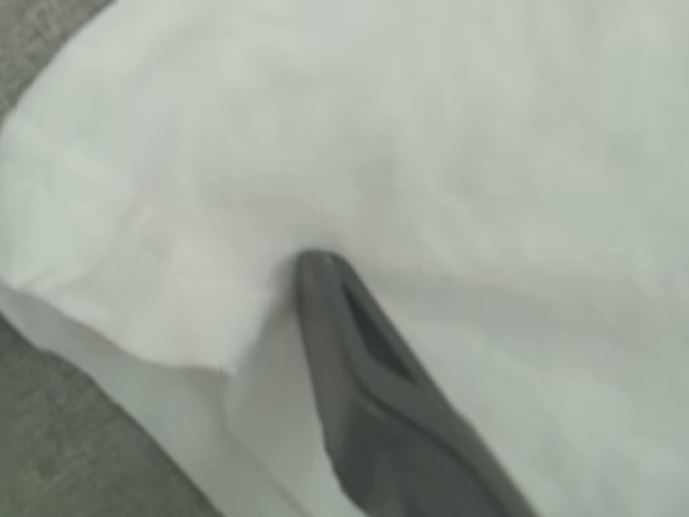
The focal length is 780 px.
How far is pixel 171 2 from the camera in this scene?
0.082 meters

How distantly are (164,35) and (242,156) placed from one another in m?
0.016

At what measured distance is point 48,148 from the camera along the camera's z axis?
0.270ft

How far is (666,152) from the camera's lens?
0.100 metres

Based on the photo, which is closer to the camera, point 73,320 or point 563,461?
point 73,320

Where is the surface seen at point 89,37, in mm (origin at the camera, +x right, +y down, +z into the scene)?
(-28, -25, 82)

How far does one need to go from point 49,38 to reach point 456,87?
4.6 cm

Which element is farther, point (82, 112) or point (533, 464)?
point (533, 464)

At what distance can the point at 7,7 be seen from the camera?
0.260ft

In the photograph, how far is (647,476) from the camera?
0.115 metres

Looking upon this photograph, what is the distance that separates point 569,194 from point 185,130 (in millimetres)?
45

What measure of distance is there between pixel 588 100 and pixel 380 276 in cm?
3.0

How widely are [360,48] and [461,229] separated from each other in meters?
0.025

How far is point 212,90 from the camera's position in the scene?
8.5 centimetres

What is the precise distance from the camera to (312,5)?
0.282 feet

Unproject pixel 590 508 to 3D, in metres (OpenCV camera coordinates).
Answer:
(0.031, 0.033, 0.114)

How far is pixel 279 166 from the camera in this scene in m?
0.090

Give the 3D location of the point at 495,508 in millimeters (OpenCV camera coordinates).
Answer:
(12, 21, 72)

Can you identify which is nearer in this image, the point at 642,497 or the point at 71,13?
the point at 71,13

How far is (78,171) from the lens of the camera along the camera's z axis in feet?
0.274
